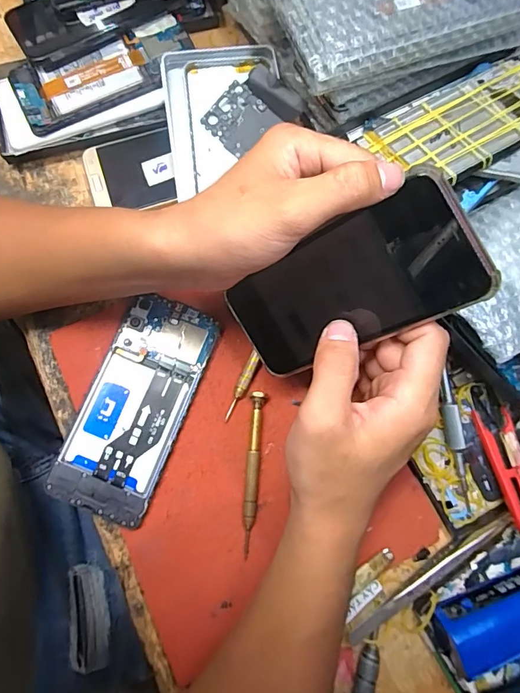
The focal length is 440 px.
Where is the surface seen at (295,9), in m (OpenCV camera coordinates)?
(0.024, -0.231, 0.273)

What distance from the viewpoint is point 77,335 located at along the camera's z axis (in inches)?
13.04

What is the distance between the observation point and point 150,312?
1.091ft

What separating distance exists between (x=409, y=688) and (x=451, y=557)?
8.5 cm

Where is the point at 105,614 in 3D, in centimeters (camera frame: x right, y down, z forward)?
(-15.5, 26.0, 45.3)

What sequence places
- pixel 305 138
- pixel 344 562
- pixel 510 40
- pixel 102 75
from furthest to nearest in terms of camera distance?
pixel 102 75 > pixel 510 40 > pixel 344 562 > pixel 305 138

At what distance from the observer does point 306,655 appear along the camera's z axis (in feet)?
0.82

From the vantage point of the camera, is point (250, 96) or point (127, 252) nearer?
point (127, 252)

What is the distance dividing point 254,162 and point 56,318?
21.0cm

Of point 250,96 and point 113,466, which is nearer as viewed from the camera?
point 113,466

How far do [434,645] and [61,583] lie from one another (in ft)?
1.10

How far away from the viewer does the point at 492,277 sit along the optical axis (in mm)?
222

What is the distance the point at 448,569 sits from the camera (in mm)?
319

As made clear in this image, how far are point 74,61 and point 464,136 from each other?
1.059 ft

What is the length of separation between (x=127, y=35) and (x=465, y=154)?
0.30m

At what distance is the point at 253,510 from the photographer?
31.5 cm

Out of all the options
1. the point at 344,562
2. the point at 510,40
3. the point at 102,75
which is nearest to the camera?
the point at 344,562

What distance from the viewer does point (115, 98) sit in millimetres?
347

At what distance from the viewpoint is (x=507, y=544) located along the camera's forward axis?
332mm

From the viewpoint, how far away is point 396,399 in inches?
9.49

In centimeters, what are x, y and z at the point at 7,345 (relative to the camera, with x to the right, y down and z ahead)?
(-26.5, -0.5, 44.1)

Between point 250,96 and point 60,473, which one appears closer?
point 60,473

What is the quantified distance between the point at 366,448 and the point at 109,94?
0.34 meters
